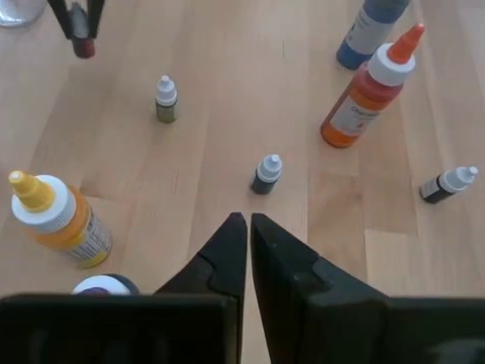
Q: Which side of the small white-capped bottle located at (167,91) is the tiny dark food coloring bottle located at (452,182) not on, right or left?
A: left
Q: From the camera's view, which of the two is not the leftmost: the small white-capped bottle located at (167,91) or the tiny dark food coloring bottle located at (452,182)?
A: the tiny dark food coloring bottle
